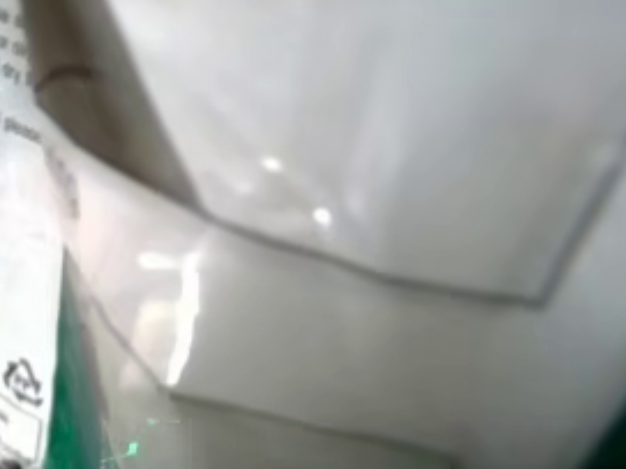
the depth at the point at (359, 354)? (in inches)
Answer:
3.9
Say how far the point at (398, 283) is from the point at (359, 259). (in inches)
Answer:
0.2
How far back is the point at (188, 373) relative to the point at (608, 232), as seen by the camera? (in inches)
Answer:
1.0
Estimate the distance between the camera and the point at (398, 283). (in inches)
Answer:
3.8
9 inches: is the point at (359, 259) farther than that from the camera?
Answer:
no
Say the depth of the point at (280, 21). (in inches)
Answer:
3.9
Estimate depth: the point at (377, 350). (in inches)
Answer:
3.9
